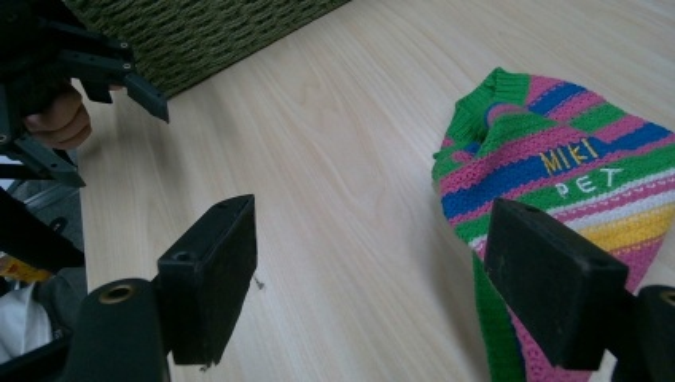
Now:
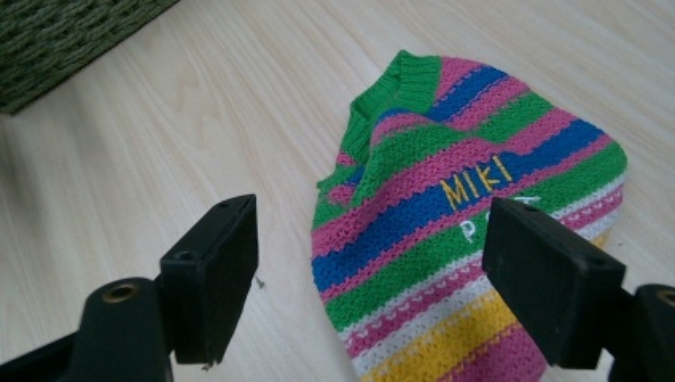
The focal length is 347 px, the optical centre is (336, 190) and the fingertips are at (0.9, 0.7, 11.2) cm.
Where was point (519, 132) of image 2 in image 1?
[600, 129]
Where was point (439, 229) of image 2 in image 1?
[539, 186]
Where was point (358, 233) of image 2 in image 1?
[481, 178]
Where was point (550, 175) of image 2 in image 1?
[629, 155]
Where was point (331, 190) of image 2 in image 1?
[452, 153]
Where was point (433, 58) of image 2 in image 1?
[523, 74]
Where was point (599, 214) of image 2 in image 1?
[672, 186]
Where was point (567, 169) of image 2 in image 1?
[644, 153]
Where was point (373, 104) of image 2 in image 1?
[471, 105]
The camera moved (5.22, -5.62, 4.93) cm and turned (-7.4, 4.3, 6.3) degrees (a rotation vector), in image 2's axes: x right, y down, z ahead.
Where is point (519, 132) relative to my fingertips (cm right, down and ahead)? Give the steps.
In image 1: (600, 129)
Lens distortion: small
Without the rotation = (600, 129) rotated by (7.4, -4.3, -6.3) degrees = (559, 59)
Shift in y = 59 − 132 = -73 px
Pixels from centre = 59 − 190 = -131 px
Depth = (focal length × move down − pixels from centre × move ahead) / shift = (347 × (-5.62) − (-131) × 4.93) / (-73) = (-1950.14 − (-645.83)) / (-73) = -1304.31 / (-73) = 17.9 cm
Right of the camera = (x − centre x) × depth / focal length = (519 − 336) × 17.9 / 347 = 9.4 cm
Down from the camera = (y − centre y) × depth / focal length = (132 − 190) × 17.9 / 347 = -3.0 cm
Offset = (right, down, depth) − fingertips = (9.4, -3.0, 17.9) − (0.9, 0.7, 11.2) = (8.5, -3.7, 6.7) cm
Between the fingers? no
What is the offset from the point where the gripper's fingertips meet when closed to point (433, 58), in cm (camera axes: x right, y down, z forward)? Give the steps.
In image 1: (523, 74)
Lens distortion: small
Without the rotation = (523, 74) rotated by (7.4, -4.3, -6.3) degrees = (484, 8)
Shift in x = 484 − 433 = 51 px
Pixels from centre = 484 − 336 = 148 px
Depth = (focal length × move right − pixels from centre × move ahead) / shift = (347 × 5.22 − 148 × 4.93) / 51 = (1811.34 − 729.64) / 51 = 1081.7 / 51 = 21.2 cm
Right of the camera = (x − centre x) × depth / focal length = (433 − 336) × 21.2 / 347 = 5.9 cm
Down from the camera = (y − centre y) × depth / focal length = (58 − 190) × 21.2 / 347 = -8.1 cm
Offset = (right, down, depth) − fingertips = (5.9, -8.1, 21.2) − (0.9, 0.7, 11.2) = (5.0, -8.8, 10.0) cm
Between the fingers? no
